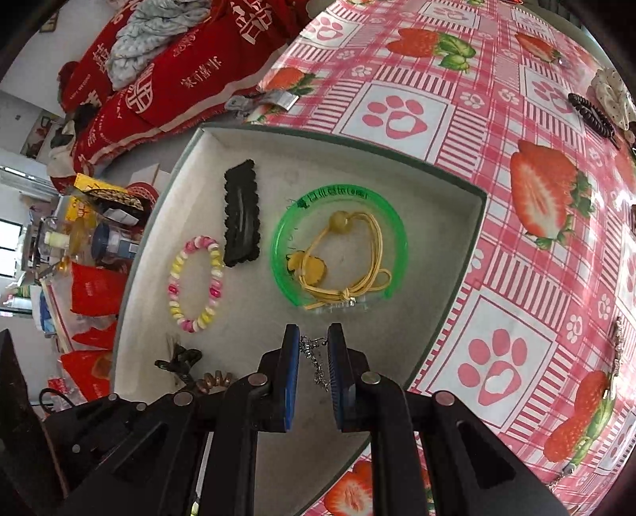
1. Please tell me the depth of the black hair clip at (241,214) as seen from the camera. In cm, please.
Maybe 16.0cm.
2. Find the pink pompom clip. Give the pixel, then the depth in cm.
I can't see the pink pompom clip here.
